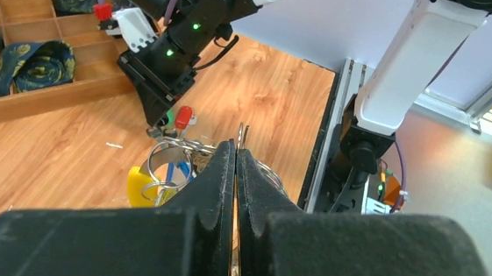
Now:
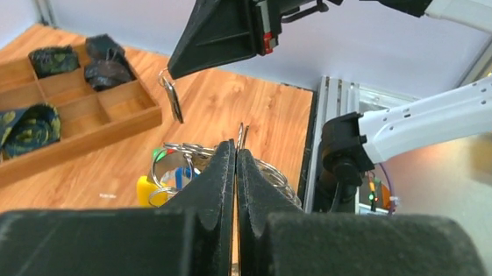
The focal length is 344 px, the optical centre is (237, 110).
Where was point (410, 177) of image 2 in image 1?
[423, 174]
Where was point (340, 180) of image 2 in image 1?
[355, 165]
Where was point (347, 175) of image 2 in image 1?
[363, 161]
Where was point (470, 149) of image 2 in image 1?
[487, 155]
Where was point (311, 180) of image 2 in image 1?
[322, 162]
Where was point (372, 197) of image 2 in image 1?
[381, 188]
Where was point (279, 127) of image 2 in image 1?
[296, 103]
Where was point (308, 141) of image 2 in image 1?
[323, 122]
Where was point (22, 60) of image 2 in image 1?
out of view
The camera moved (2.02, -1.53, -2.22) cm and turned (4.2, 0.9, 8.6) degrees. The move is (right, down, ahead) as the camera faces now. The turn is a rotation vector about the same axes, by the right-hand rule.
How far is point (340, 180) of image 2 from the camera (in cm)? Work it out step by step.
Match in image 1: (355, 165)
Lens distortion: small
Corrected for the turn = (355, 165) rotated by (-4.2, -0.9, -8.6) degrees = (359, 173)
Parallax in x = 359 - 340 = 19 px
Pixels from centre = 359 - 237 = 122 px
Depth = (focal length * move right - pixels from centre * move ahead) / parallax = (344 * 2.02 - 122 * (-2.22)) / 19 = (694.88 - (-270.84)) / 19 = 965.72 / 19 = 50.8 cm
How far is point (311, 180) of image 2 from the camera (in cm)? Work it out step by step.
Match in image 1: (322, 162)
Lens distortion: small
Corrected for the turn = (322, 162) rotated by (-4.2, -0.9, -8.6) degrees = (326, 175)
Parallax in x = 326 - 311 = 15 px
Pixels from centre = 326 - 237 = 89 px
Depth = (focal length * move right - pixels from centre * move ahead) / parallax = (344 * 2.02 - 89 * (-2.22)) / 15 = (694.88 - (-197.58)) / 15 = 892.46 / 15 = 59.5 cm
